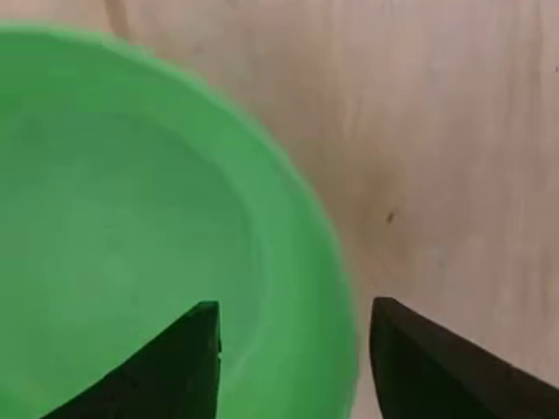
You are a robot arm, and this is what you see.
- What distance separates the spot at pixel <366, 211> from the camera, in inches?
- 5.3 inches
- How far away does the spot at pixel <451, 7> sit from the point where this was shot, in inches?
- 4.9 inches
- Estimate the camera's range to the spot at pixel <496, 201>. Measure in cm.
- 13.4 centimetres
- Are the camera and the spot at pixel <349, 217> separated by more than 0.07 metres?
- Yep
